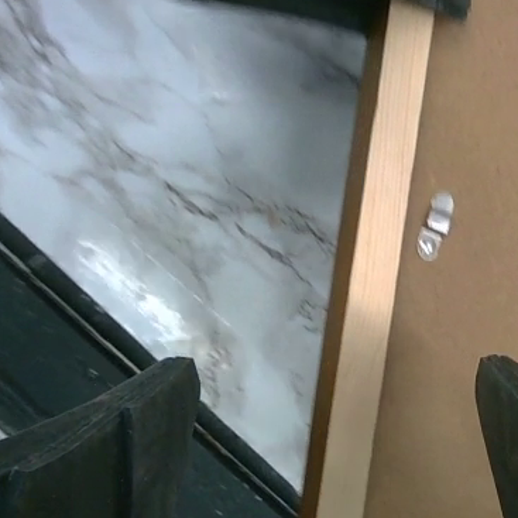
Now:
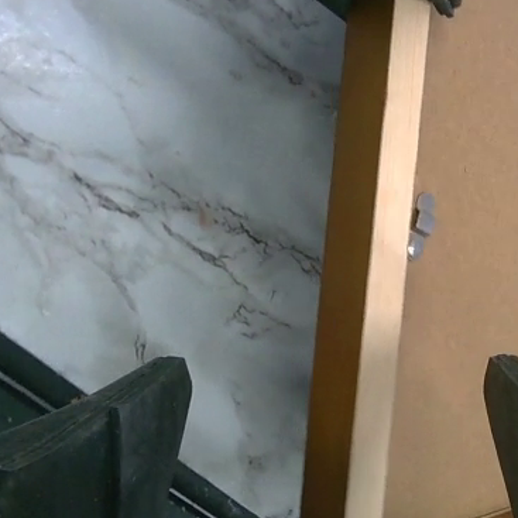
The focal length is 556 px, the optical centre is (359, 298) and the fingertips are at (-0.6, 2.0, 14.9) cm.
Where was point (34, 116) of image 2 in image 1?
[139, 137]
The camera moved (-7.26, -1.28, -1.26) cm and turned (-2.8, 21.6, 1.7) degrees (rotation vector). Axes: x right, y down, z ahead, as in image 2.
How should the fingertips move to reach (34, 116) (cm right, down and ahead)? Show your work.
In image 1: (139, 137)
Lens distortion: small
With the camera's turn undone = (139, 137) rotated by (2.8, -21.6, -1.7) degrees = (-178, 69)
Shift in x = -178 - 34 = -212 px
Pixels from centre = -178 - 359 = -537 px
Depth = (focal length * move right - pixels from centre * move ahead) / shift = (556 * (-7.26) - (-537) * (-1.26)) / (-212) = (-4036.56 - 676.62) / (-212) = -4713.18 / (-212) = 22.2 cm
Right of the camera ≈ -13.1 cm
Down from the camera ≈ -7.4 cm
Offset = (right, down, depth) - fingertips = (-13.1, -7.4, 22.2) - (-0.6, 2.0, 14.9) = (-12.5, -9.4, 7.3) cm
If I closed now, would that point be between the fingertips? no
